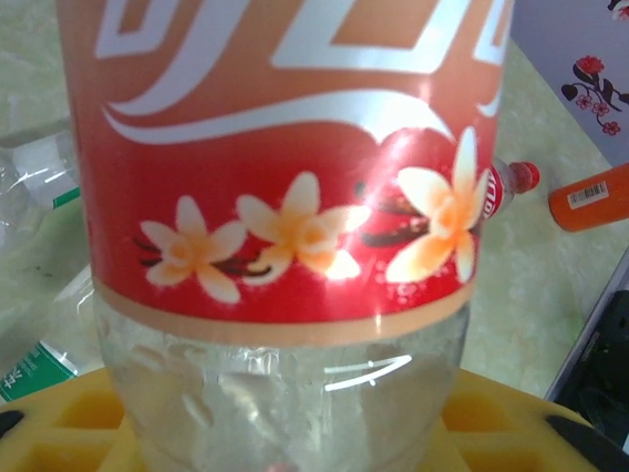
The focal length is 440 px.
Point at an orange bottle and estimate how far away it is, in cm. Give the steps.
Position in the image: (596, 201)
Edges: (586, 178), (602, 224)
Size in pixels = √((602 - 586)² + (224 - 178)²) = 49 px
Real size ≈ 5.0 cm
Depth = focal length × real size / size in pixels = 440 × 5.0 / 49 = 44.9 cm
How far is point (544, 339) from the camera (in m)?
0.414
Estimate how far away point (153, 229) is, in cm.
5.5
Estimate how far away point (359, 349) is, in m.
0.055
